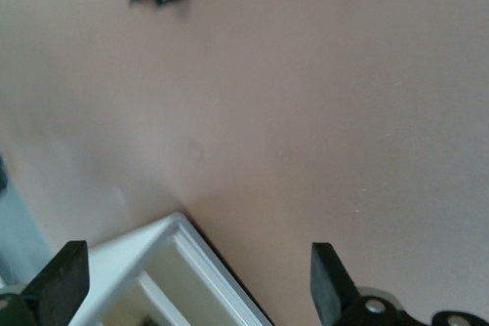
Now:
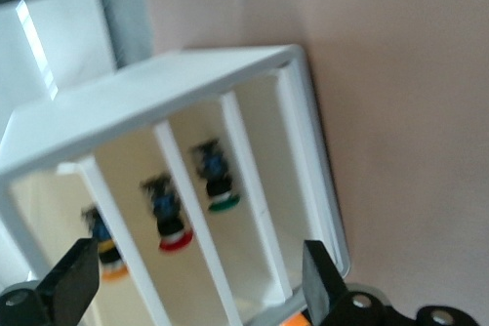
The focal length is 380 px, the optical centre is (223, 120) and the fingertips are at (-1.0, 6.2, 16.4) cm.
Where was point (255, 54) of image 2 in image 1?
[149, 231]
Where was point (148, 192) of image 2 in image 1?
out of view
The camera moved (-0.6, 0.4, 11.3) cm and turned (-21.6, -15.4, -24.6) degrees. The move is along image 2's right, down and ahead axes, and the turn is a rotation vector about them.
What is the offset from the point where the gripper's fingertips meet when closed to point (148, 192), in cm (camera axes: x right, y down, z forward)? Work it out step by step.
Match in image 1: out of view, so can't triangulate
Depth by eye ≈ 39.2 cm
Right of the camera = (x - centre x) · depth / focal length = (148 - 223) · 39.2 / 380 = -7.7 cm
Down from the camera = (y - centre y) · depth / focal length = (192 - 120) · 39.2 / 380 = 7.4 cm
From the fingertips = (right, down, depth) - fingertips = (-7.7, 7.4, 39.2) - (-1.0, 6.2, 16.4) = (-6.7, 1.2, 22.8) cm
Is that point where the fingertips would close? no
